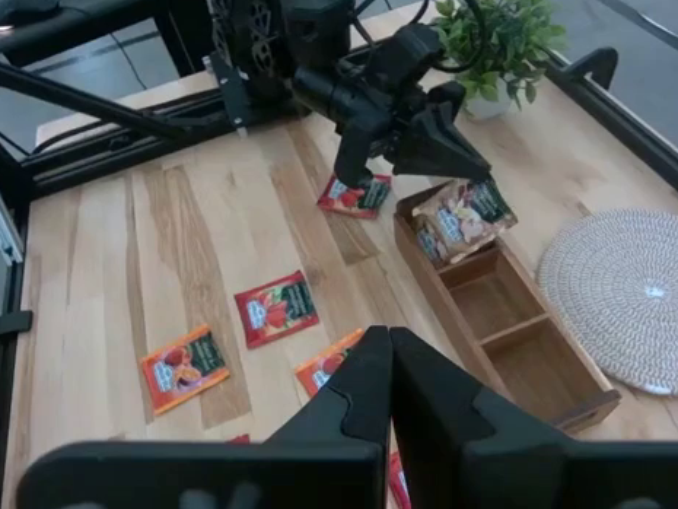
Point (242, 130) or point (147, 325): which one is nearer the camera?
Answer: Point (147, 325) is closer.
depth of point (252, 340)
I need it in m. No need to be exact.
Answer: The depth is 0.46 m.
So how far is point (391, 126) from point (252, 340) in m? No need to be exact.
Answer: My estimate is 0.24 m.
How much distance lies between point (147, 325) and point (242, 130), point to point in m? No need to be exact.
Answer: Looks like 0.30 m.
Which is closer: point (653, 423), point (43, 270)?
Answer: Going with point (653, 423).
Give the depth of point (391, 126) relative to the camera. I need it in m. No need to be exact.
Answer: It's 0.40 m away.
What's the distance from my viewpoint to point (12, 457) in m? No need to be exact.
Answer: It's about 0.43 m away.
